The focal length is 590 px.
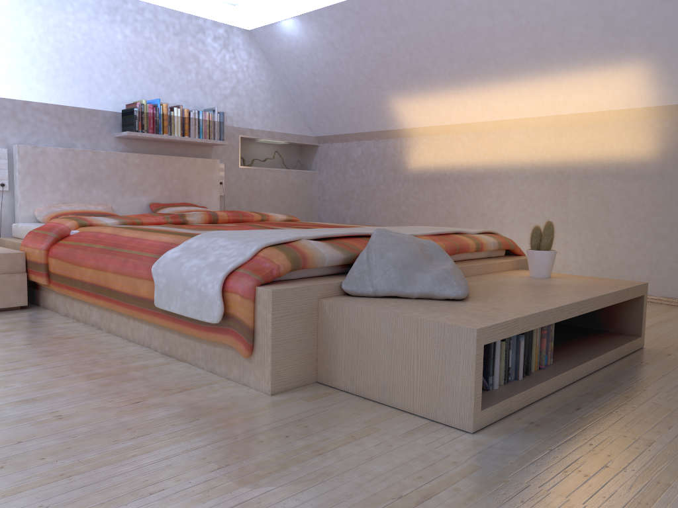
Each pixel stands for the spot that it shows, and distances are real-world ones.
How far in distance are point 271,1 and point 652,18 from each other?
2973mm

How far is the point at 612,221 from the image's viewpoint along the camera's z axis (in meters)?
4.15

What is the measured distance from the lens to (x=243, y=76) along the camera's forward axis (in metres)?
5.42

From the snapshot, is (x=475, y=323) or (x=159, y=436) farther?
(x=475, y=323)

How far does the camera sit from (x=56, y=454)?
1489mm

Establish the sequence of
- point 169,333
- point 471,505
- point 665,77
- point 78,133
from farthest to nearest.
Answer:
point 78,133 > point 665,77 > point 169,333 > point 471,505

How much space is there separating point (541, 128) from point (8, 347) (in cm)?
380

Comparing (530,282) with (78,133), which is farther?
(78,133)

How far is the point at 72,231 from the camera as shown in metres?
3.30

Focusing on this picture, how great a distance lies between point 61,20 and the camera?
4.25 meters

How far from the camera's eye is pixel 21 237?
12.7ft

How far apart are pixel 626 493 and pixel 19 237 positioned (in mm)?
3847

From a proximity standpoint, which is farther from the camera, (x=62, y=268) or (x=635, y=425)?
(x=62, y=268)

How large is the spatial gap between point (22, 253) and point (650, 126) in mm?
4025

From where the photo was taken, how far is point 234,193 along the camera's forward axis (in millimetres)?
5447

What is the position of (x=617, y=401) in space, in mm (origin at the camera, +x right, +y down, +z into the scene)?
(936, 497, 1973)

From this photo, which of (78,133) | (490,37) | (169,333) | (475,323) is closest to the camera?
(475,323)

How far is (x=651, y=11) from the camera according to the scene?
11.3 ft

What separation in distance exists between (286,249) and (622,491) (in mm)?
1286

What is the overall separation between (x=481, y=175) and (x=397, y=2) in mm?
1509

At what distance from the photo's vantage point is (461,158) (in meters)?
4.98

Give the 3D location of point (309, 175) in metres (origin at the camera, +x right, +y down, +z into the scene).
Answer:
(-0.31, -0.82, 6.11)

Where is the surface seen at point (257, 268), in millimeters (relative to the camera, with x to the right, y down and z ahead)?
(-284, 52, 2042)
